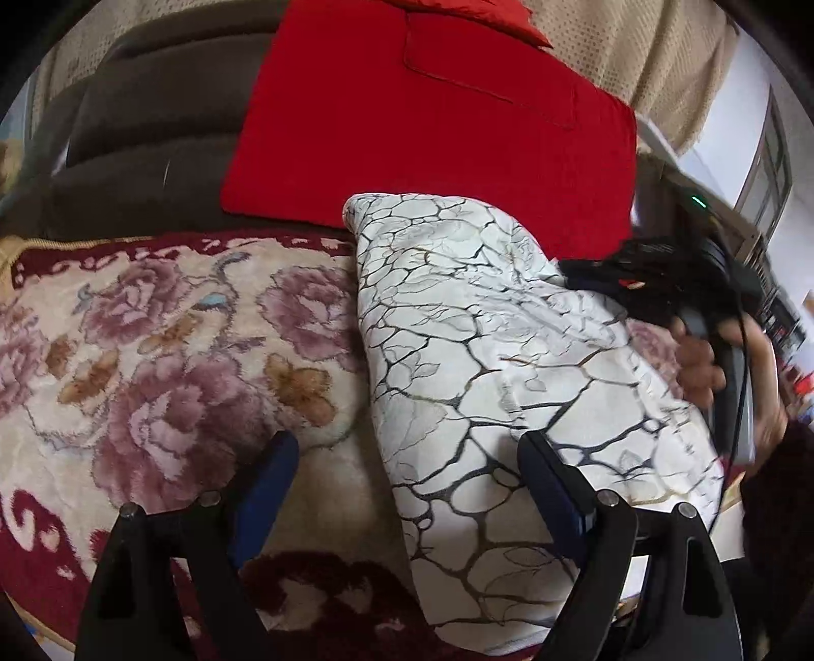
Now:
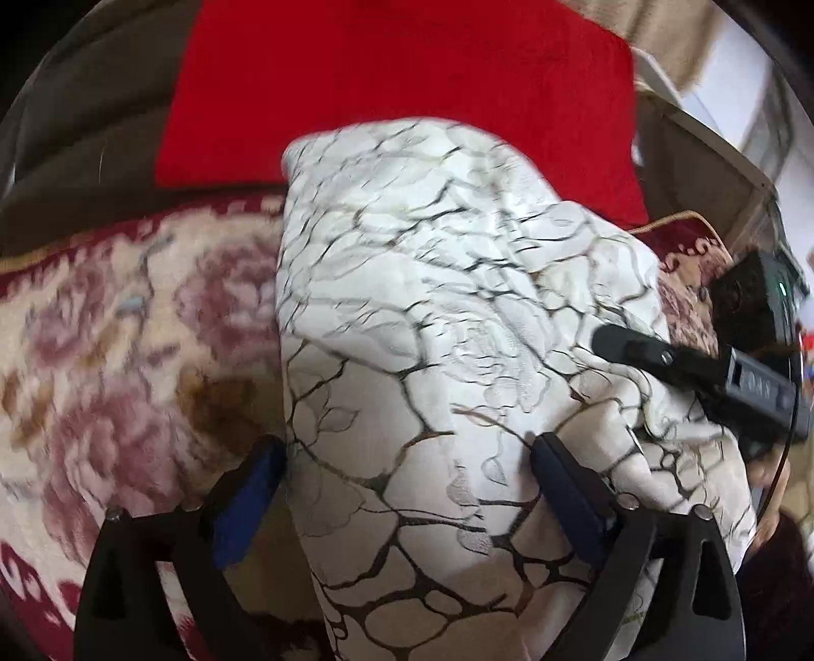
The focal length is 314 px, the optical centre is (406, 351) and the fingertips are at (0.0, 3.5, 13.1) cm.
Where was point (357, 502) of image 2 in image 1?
[441, 414]
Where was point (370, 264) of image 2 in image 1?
[440, 285]
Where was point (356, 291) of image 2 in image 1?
[431, 299]
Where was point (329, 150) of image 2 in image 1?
[397, 208]
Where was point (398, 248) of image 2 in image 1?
[456, 277]
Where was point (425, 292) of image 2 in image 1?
[477, 300]
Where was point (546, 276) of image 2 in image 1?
[552, 298]
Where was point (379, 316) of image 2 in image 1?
[449, 312]
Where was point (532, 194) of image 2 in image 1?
[535, 266]
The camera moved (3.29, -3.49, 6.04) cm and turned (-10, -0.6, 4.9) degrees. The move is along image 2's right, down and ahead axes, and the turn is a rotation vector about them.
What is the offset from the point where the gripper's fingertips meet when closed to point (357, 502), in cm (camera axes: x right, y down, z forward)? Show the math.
In image 1: (441, 414)
Lens distortion: too large to triangulate
Estimated depth ≈ 8.6 cm
Right of the camera ≈ -1.5 cm
Down from the camera ≈ 4.5 cm
Offset = (right, down, depth) - fingertips = (-1.5, 4.5, 8.6) - (0.0, 3.5, 13.1) = (-1.5, 1.0, -4.5) cm
Between the fingers? maybe
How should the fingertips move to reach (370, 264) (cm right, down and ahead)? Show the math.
In image 1: (440, 285)
Lens distortion: small
With the camera's turn undone = (440, 285) rotated by (10, 0.6, -4.9) degrees = (437, 222)
Shift in x = 437 - 370 = 67 px
Pixels from centre = 437 - 406 = 31 px
Depth = (focal length · move right - pixels from centre · move ahead) / shift = (314 · 3.29 - 31 · 6.04) / 67 = (1033.06 - 187.24) / 67 = 845.82 / 67 = 12.6 cm
Right of the camera = (x - centre x) · depth / focal length = (370 - 406) · 12.6 / 314 = -1.4 cm
Down from the camera = (y - centre y) · depth / focal length = (264 - 351) · 12.6 / 314 = -3.5 cm
Offset = (right, down, depth) - fingertips = (-1.4, -3.5, 12.6) - (0.0, 3.5, 13.1) = (-1.4, -7.0, -0.5) cm
Between the fingers? no
